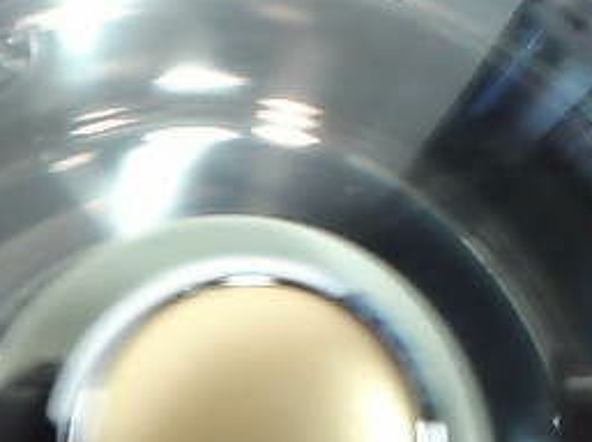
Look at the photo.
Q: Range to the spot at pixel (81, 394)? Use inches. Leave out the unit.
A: 4.6
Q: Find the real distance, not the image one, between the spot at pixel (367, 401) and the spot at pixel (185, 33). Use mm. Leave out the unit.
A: 116
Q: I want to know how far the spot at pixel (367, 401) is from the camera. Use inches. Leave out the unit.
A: 4.6
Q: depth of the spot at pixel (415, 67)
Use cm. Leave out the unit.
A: 21.3
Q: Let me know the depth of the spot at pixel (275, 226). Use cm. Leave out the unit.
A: 13.8
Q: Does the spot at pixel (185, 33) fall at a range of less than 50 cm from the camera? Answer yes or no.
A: yes
